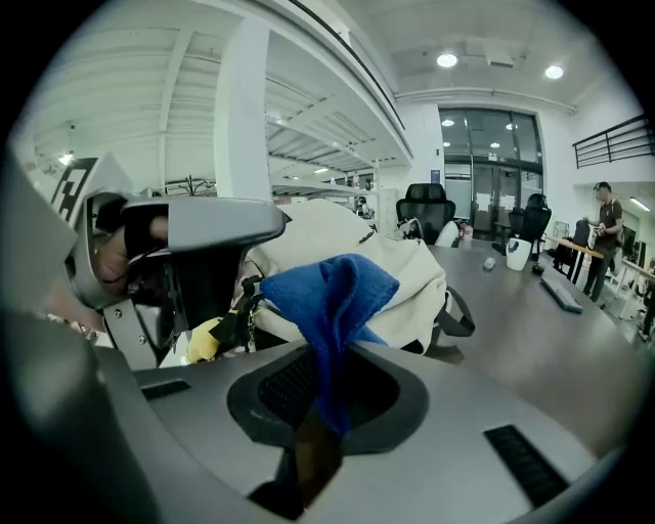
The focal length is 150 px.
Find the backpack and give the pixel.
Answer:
(409, 271)

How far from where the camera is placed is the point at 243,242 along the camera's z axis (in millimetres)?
91

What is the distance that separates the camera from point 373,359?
0.070 metres

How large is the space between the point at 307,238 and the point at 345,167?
7.689 ft

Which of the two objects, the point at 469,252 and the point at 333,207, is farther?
the point at 469,252

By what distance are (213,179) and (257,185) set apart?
5.172 metres

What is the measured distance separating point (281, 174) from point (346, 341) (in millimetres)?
6022

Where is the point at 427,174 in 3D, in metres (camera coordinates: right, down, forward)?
(3.056, -2.855, 4.025)

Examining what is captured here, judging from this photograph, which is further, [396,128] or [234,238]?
[396,128]

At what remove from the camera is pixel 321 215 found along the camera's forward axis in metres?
0.311

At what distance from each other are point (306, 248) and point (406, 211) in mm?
1334

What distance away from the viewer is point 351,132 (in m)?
2.679

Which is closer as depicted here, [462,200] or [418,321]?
[418,321]

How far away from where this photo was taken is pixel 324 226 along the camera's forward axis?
28.8cm

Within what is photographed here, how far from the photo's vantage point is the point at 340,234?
0.286 meters

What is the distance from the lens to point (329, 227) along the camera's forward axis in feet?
0.949

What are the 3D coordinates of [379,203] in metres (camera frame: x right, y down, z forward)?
(0.774, -0.983, 2.321)

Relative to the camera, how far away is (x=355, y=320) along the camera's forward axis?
0.294 ft
